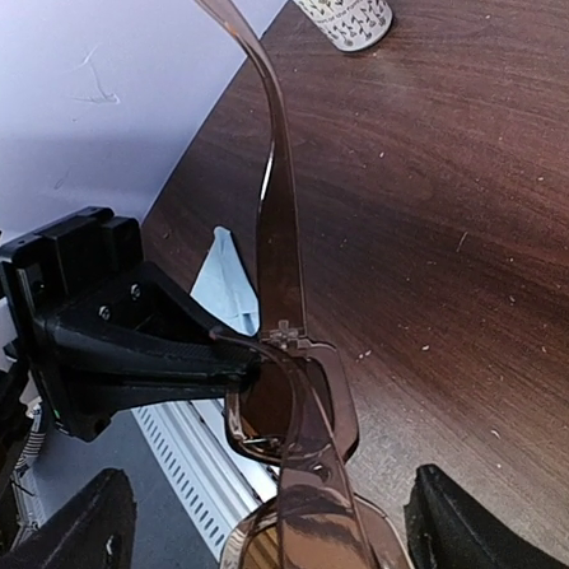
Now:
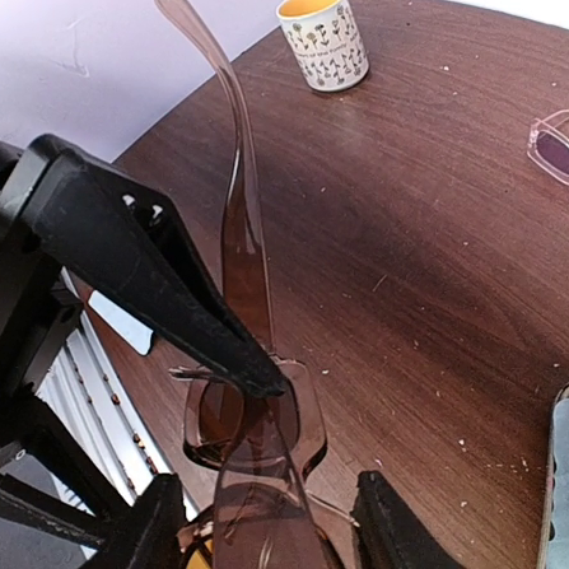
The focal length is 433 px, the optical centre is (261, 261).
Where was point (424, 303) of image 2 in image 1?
[512, 254]
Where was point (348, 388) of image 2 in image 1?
[451, 361]
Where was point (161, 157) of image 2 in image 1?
[214, 160]
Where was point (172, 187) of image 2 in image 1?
[232, 190]
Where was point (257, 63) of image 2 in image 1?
[281, 39]
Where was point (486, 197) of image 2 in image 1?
[550, 123]
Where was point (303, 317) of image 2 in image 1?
[392, 294]
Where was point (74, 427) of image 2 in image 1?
[191, 448]
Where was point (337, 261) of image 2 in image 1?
[414, 228]
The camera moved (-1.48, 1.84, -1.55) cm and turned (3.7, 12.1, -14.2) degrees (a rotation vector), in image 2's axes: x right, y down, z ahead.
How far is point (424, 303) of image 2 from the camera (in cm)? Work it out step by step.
Match in image 1: (512, 254)
Lens distortion: too large to triangulate
Depth by eye ≈ 33.1 cm
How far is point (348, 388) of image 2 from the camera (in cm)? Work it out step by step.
Match in image 1: (451, 361)
Lens distortion: too large to triangulate
Depth by eye ≈ 32.0 cm
